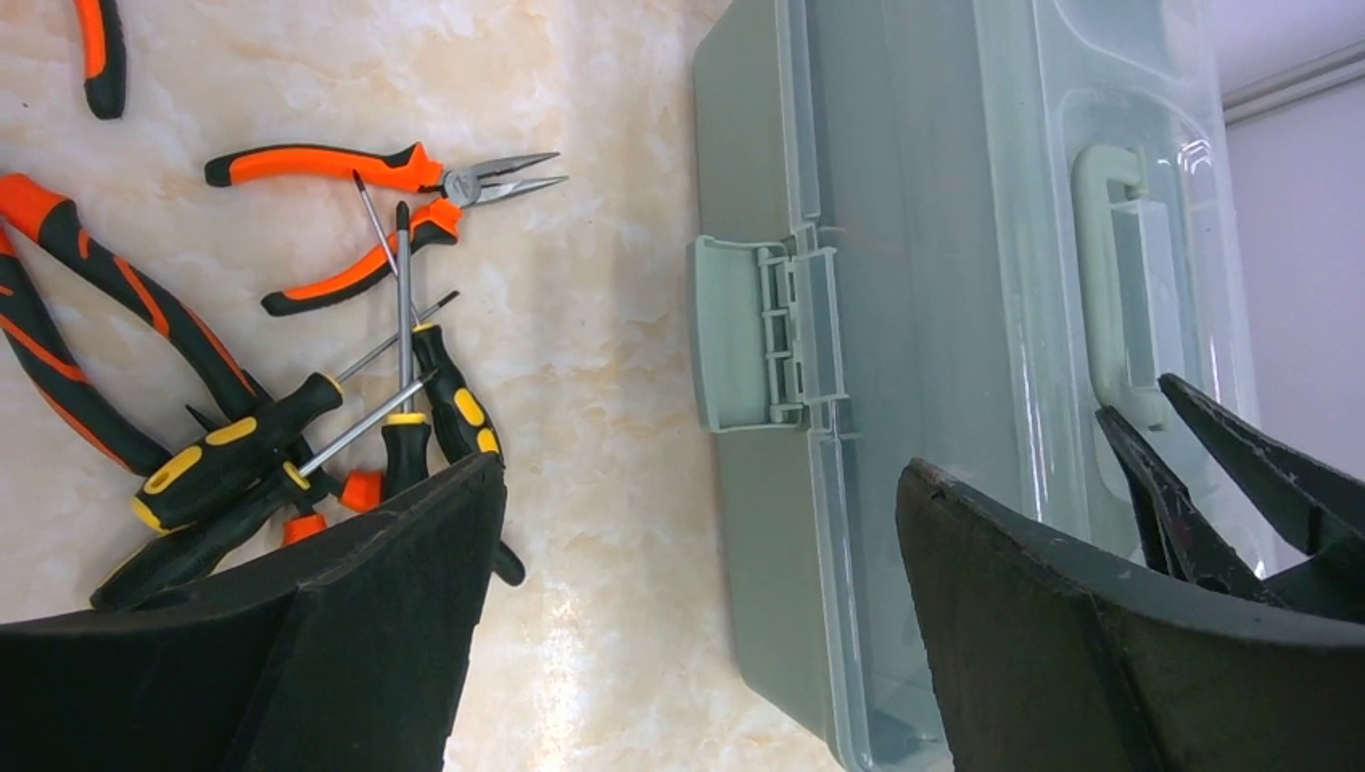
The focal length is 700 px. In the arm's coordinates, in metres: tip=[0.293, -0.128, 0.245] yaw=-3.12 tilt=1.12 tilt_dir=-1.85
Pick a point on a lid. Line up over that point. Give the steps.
Lid: at (997, 274)
Going straight down, the gripper lands at: (451, 488)
Offset right in the image: about 0.160 m
Offset up in the image: about 0.083 m
Image right, in the arm's axes = (cos(yaw), sin(yaw)) = (cos(-3.12), sin(-3.12)) = (-1.000, -0.022)
Image up, in the arm's axes = (-sin(yaw), cos(yaw)) = (0.022, -1.000)
Move = offset right * image right + offset up * image up = 0.160 * (-1.000, -0.022) + 0.083 * (0.022, -1.000) = (-0.158, -0.087) m
Target = tip + move = (0.293, -0.128) + (-0.158, -0.087) = (0.135, -0.215) m
Distance to move = sqrt((-0.158)^2 + (-0.087)^2) = 0.180 m
Lined up to begin with (within 0.02 m)? 0.180 >= 0.02, so no
